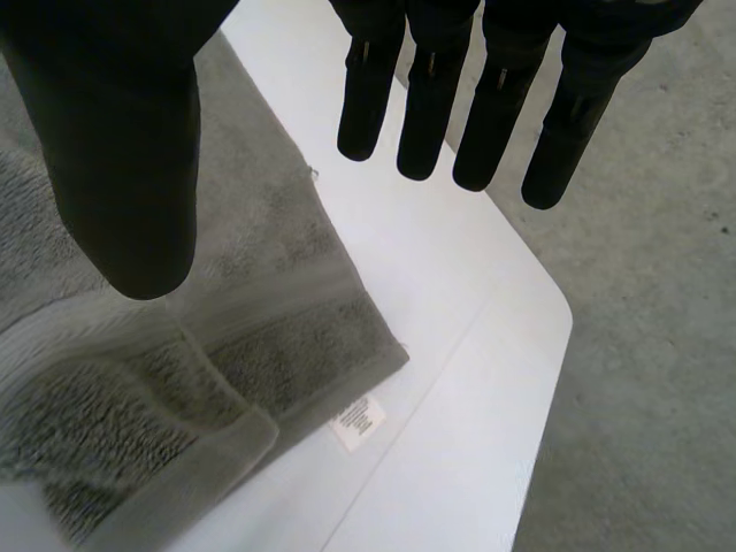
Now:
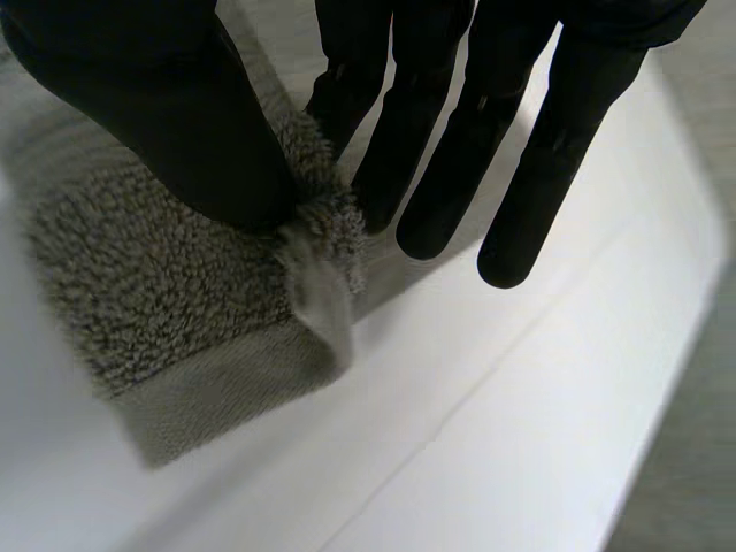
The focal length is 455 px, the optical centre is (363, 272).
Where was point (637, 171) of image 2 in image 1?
[477, 277]
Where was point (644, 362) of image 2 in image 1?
[509, 443]
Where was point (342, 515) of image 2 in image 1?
out of view
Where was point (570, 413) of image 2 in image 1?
[443, 512]
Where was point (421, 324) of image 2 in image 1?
[289, 475]
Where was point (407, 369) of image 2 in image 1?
[280, 519]
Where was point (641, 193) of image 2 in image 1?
[483, 295]
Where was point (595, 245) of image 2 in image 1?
[445, 354]
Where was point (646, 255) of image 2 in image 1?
[497, 347]
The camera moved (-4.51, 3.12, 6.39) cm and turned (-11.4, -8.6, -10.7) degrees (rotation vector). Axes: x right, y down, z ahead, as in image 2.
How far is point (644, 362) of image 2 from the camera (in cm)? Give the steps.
In image 1: (509, 443)
Lens distortion: small
Without the rotation = (509, 443) rotated by (11.4, 8.6, 10.7) degrees = (550, 382)
Shift in x = 550 − 644 = -94 px
Pixels from centre = 550 − 363 = 187 px
Depth = (focal length × move right − pixels from centre × move ahead) / shift = (455 × (-4.51) − 187 × 6.39) / (-94) = (-2052.05 − 1194.93) / (-94) = -3246.98 / (-94) = 34.5 cm
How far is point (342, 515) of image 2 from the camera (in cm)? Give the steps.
In image 1: out of view, so can't triangulate
Depth ≈ 17.1 cm
